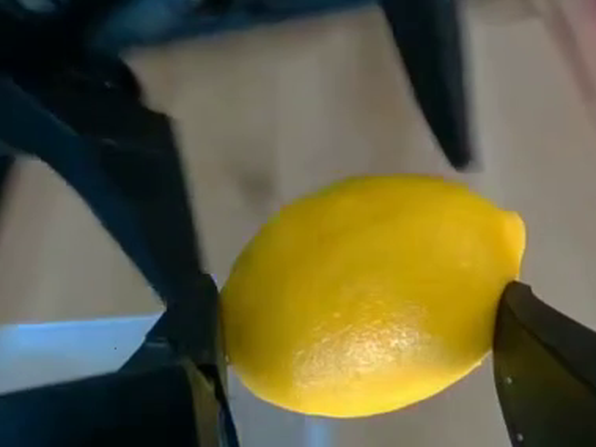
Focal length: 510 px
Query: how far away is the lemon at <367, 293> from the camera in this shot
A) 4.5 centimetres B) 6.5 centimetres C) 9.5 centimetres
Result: C
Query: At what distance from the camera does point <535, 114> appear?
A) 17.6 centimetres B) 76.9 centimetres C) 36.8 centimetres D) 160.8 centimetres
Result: C
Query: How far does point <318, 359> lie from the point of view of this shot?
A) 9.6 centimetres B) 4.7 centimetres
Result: A
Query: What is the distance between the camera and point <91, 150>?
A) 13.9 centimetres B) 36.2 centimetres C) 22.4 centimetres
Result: A
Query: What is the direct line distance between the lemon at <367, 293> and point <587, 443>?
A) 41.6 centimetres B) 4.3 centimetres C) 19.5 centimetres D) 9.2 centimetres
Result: B
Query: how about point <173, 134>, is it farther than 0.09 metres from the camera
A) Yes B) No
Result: A
